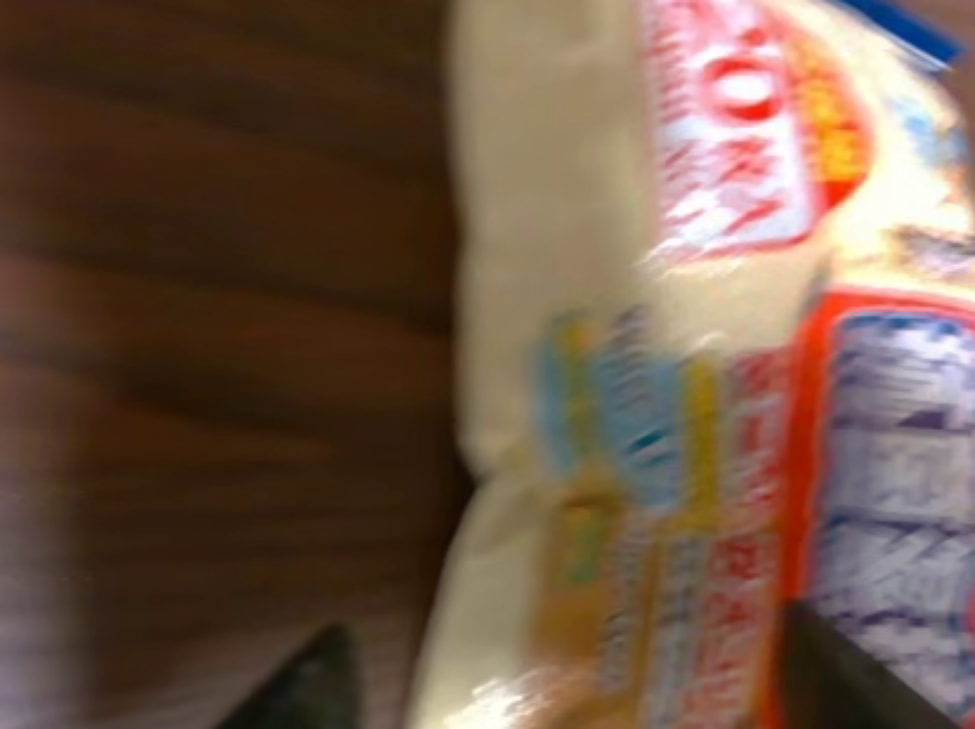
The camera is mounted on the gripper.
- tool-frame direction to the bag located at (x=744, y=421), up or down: up
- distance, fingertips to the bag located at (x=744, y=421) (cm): 4.4
